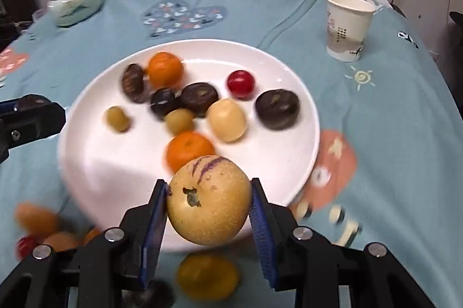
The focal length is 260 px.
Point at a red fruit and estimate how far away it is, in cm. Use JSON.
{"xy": [239, 81], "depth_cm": 26.9}
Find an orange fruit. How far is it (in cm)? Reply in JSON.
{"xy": [188, 145], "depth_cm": 20.6}
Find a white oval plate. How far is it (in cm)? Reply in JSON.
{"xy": [110, 171], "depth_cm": 23.4}
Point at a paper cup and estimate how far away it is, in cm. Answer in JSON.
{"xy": [350, 14], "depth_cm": 26.9}
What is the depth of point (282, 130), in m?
0.248
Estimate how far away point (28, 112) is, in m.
0.112
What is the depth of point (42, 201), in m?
0.221
